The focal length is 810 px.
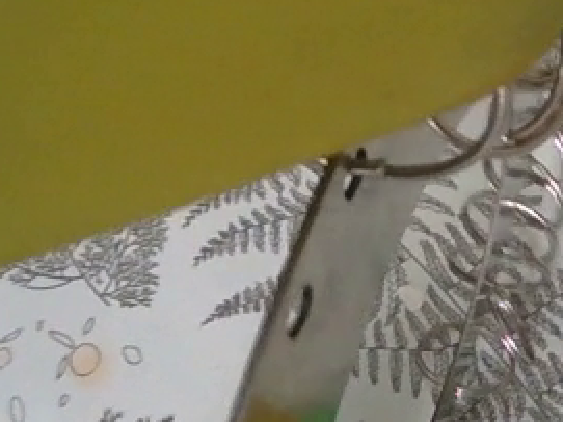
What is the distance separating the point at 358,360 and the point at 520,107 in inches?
3.16

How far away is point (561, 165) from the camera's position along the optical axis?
21.2 centimetres

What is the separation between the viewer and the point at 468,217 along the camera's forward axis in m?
0.212

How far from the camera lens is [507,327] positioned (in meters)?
0.197

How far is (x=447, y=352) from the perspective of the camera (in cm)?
19.7

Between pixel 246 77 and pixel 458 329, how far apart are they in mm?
174

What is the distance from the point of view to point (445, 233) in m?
0.211

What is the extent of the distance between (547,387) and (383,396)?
0.124ft

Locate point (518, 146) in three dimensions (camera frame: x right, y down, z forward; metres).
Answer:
(0.062, -0.017, 0.212)

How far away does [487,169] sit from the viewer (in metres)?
0.215

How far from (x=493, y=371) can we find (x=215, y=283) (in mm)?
76

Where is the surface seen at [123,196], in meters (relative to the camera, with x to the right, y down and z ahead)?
(-0.007, -0.001, 0.037)

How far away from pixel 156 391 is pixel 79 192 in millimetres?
183

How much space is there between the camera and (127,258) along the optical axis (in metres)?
0.230

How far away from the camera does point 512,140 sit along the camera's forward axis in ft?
0.695

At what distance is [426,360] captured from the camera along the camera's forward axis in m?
0.198

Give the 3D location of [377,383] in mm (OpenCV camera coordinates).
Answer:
(23, 42, 198)
